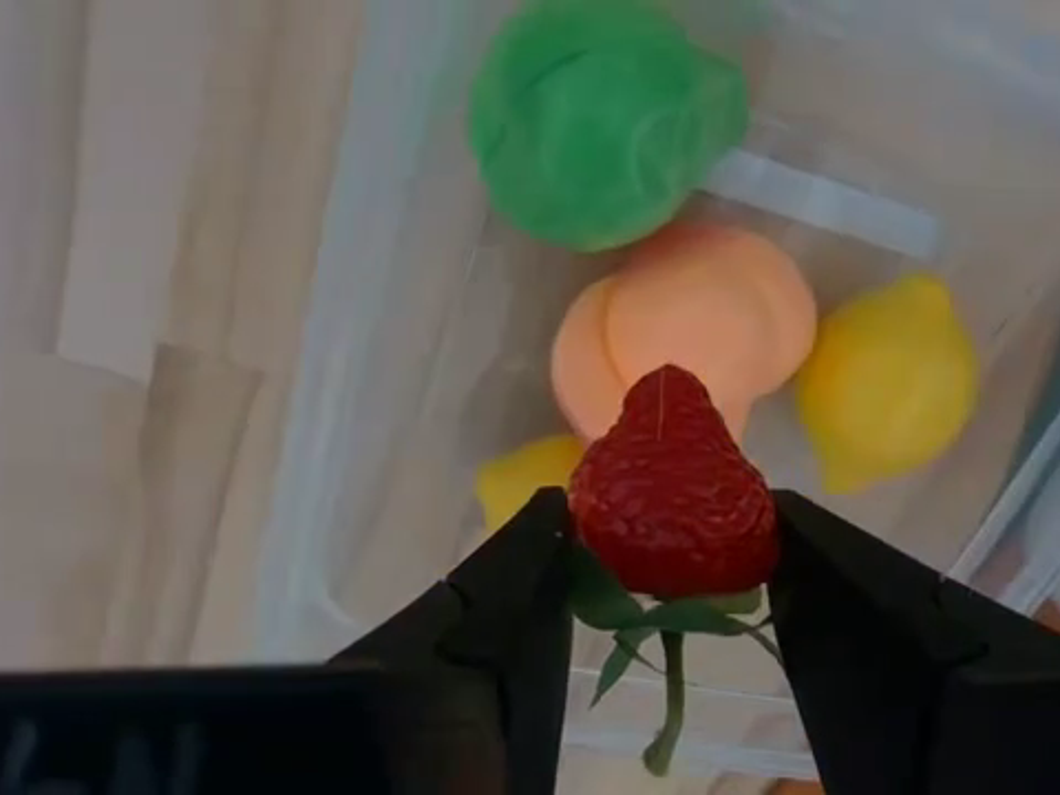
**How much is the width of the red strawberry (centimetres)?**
2.4 cm.

